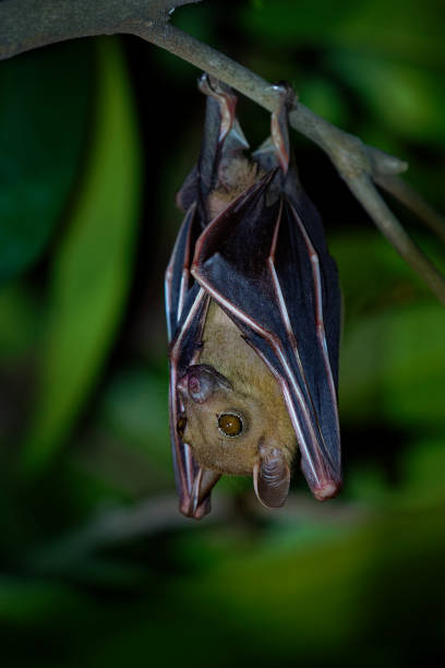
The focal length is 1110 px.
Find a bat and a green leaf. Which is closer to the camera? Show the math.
Bat: pixel (250, 320), depth ≈ 26.3 cm
Green leaf: pixel (92, 264), depth ≈ 35.0 cm
Comparison: 26.3 < 35.0
Closer: bat
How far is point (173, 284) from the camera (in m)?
0.289
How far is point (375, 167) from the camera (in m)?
0.260
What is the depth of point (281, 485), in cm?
27.5
